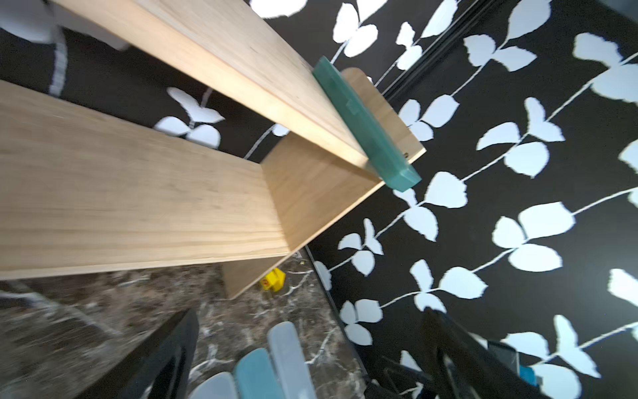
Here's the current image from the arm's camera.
Can you tell how far point <318, 257> is from the camera?
A. 703 cm
B. 351 cm
C. 87 cm
D. 175 cm
C.
Can you tell how far point <418, 110> is from the camera?
A. 42 cm
B. 69 cm
B.
Can you tell how far point <346, 154> is from the camera?
A. 57 cm
B. 23 cm
C. 36 cm
B.
Can you tell how far point <512, 160> is from the camera?
A. 56 cm
B. 238 cm
C. 115 cm
D. 490 cm
A.
Can you tell how far point <297, 238> is from the camera?
A. 40 cm
B. 23 cm
A.
Can you tell how far point <543, 364> is from the camera?
A. 28 cm
B. 51 cm
C. 15 cm
B.
How far off is point <318, 257> from point <418, 110>?
A. 59 cm
B. 115 cm
A.
Guess how far point <313, 216> is from the lens.
A. 26 cm
B. 59 cm
C. 39 cm
C.
